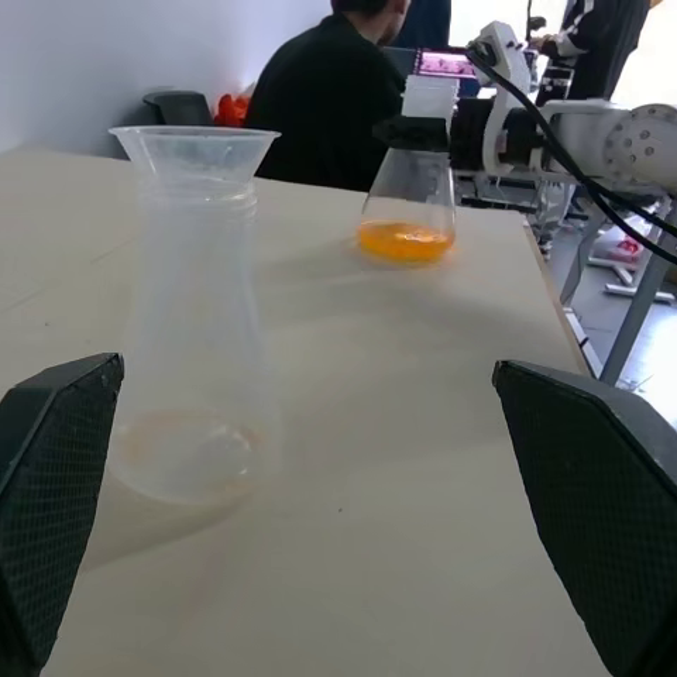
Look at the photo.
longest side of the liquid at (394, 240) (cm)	8.7
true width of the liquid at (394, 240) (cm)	3.8
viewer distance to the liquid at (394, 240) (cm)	49.6
